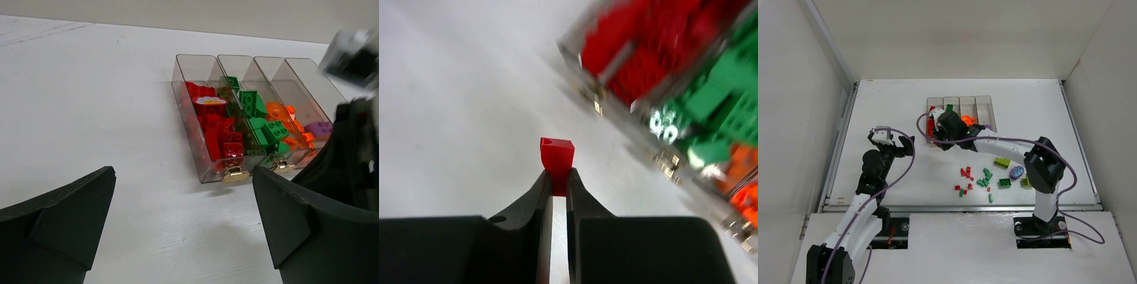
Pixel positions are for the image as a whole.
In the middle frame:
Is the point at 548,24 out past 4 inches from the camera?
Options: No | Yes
Yes
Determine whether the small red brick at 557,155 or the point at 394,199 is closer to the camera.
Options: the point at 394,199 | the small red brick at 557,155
the small red brick at 557,155
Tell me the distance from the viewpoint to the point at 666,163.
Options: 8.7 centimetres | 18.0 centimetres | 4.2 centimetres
18.0 centimetres
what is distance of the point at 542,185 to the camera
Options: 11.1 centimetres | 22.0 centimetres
11.1 centimetres
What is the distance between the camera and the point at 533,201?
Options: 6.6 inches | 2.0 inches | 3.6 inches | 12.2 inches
3.6 inches
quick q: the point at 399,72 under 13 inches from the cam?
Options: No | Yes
Yes
